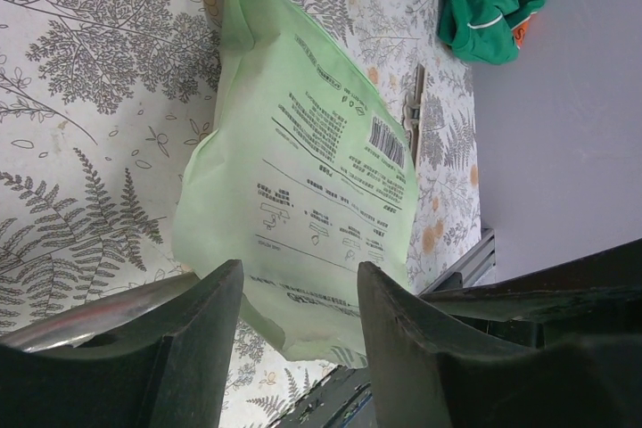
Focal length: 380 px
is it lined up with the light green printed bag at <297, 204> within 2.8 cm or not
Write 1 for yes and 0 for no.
0

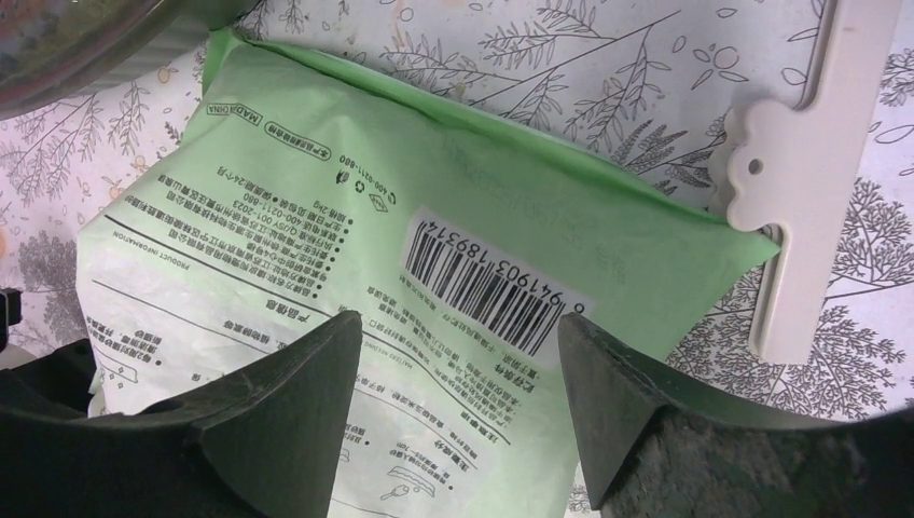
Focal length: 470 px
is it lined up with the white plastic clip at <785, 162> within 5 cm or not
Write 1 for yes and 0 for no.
0

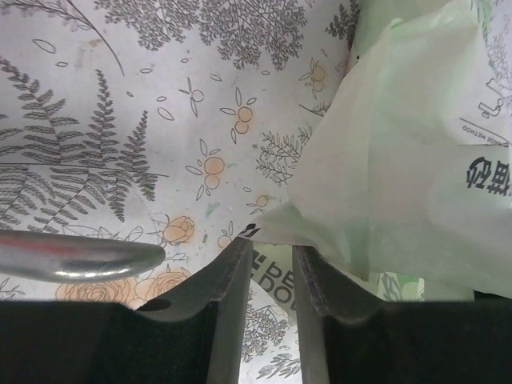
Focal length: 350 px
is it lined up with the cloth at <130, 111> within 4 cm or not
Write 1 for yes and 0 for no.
0

